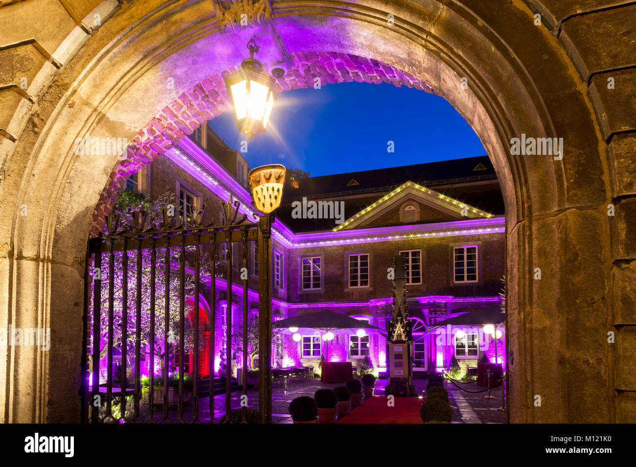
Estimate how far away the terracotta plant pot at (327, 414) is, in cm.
843.8
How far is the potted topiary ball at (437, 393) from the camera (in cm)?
822.3
